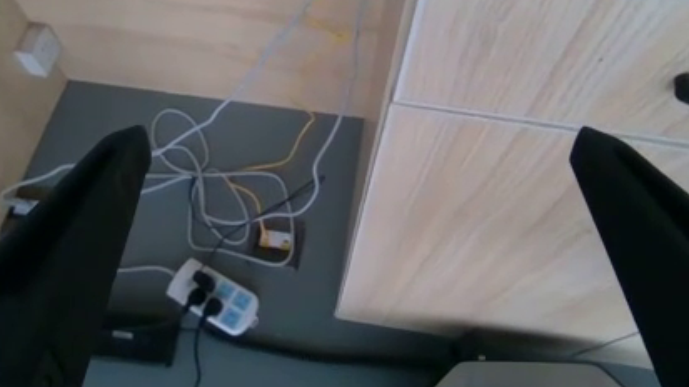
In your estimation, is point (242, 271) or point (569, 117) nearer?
point (569, 117)

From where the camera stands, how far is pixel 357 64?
1020 mm

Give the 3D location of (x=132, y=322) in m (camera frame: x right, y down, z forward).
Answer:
(-0.375, 0.229, 0.994)

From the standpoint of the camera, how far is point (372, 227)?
590 mm

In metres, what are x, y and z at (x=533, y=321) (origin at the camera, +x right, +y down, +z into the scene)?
(0.282, 0.189, 0.853)

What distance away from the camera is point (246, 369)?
39.37 inches

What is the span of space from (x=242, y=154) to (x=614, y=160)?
1.05 meters

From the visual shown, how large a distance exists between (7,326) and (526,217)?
1.628ft

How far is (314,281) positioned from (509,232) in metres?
0.56

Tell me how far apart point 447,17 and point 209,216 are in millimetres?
860

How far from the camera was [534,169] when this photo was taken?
440 mm

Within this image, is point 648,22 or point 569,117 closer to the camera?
point 648,22

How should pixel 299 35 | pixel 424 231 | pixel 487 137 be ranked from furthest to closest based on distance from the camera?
pixel 299 35 → pixel 424 231 → pixel 487 137

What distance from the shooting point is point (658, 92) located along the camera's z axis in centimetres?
34.2

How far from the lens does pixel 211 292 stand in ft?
3.35

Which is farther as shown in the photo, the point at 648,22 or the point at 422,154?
the point at 422,154

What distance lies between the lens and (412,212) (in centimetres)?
54.0

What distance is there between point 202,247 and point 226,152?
0.662 ft

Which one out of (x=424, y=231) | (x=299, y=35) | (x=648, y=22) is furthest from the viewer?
(x=299, y=35)

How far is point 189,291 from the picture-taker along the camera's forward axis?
1.01 m

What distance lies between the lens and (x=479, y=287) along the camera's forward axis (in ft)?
2.42

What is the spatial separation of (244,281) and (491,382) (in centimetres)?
46.5

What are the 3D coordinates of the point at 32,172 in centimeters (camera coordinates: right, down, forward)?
(-62.2, -4.2, 109.4)
